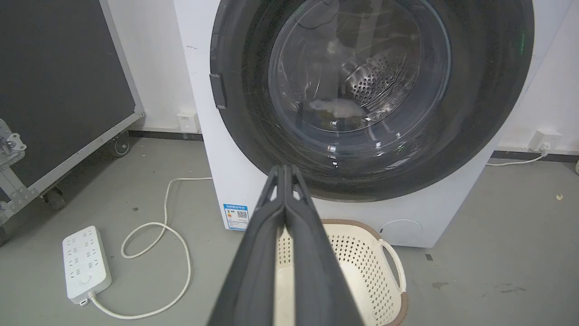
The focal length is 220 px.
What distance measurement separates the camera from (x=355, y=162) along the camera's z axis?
1.473 feet

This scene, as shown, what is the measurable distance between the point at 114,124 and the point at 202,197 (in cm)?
54.1

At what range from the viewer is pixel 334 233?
56.1 cm

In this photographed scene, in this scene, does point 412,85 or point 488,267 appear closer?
point 412,85

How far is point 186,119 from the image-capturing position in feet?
3.57

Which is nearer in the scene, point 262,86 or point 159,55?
point 262,86

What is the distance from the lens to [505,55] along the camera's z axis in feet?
0.95

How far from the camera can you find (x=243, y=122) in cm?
42.3

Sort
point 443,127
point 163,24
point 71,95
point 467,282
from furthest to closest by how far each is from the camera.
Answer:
point 163,24
point 71,95
point 467,282
point 443,127

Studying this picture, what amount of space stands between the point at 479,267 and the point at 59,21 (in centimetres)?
147.0

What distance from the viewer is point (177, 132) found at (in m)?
1.17

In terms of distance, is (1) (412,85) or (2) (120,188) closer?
(1) (412,85)

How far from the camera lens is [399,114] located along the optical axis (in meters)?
0.43

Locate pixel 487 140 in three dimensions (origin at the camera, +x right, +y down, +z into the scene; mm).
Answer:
(334, -30, 354)

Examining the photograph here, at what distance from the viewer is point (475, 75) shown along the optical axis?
31.8cm

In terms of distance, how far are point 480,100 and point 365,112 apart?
0.18 meters

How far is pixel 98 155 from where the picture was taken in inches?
42.88

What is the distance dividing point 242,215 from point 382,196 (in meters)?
0.38

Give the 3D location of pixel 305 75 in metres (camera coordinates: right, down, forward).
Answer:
(0.035, -0.161, 0.427)

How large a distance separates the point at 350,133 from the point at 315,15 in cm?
23.2

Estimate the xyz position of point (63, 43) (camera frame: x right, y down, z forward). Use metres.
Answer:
(-0.736, -0.380, 0.681)

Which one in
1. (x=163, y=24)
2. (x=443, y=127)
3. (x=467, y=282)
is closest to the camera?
(x=443, y=127)

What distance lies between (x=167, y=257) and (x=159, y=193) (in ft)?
1.02
